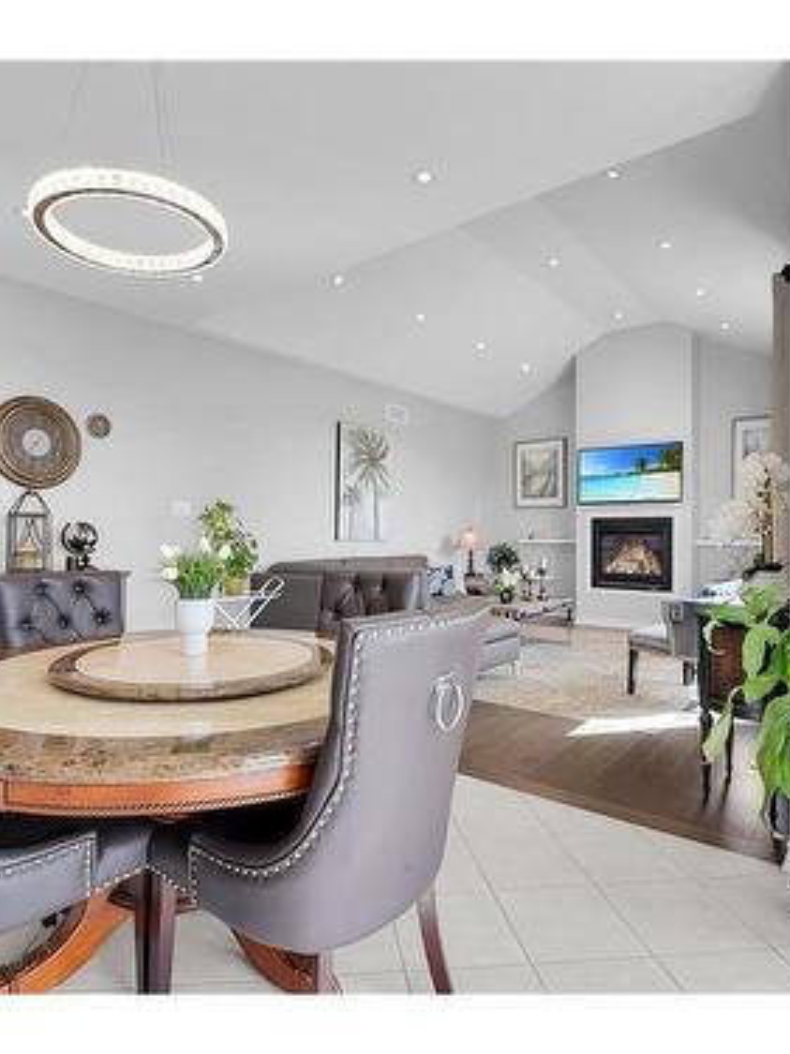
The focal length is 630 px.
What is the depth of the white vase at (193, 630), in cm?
187.4
